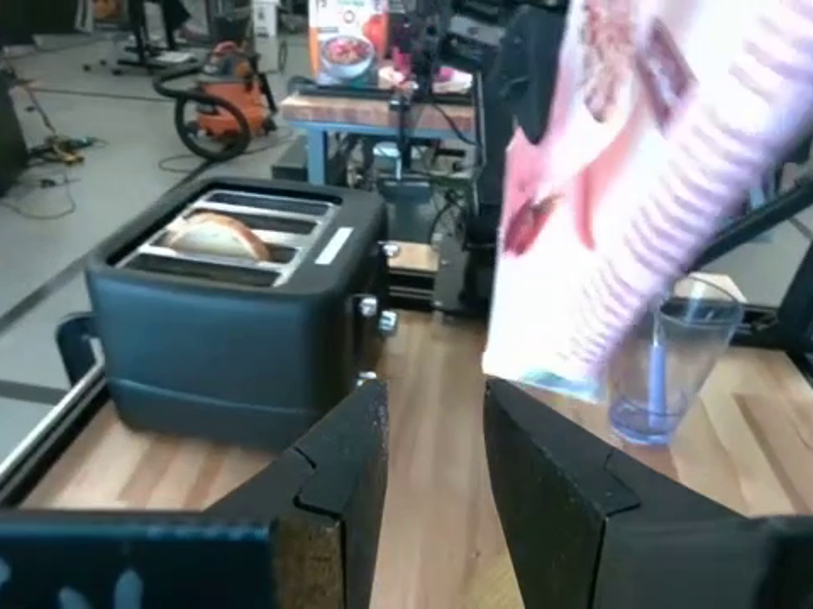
Please report the left/right offset of the bagel seen at [215, 237] from the gripper. (Unit: mm)
167 mm to the left
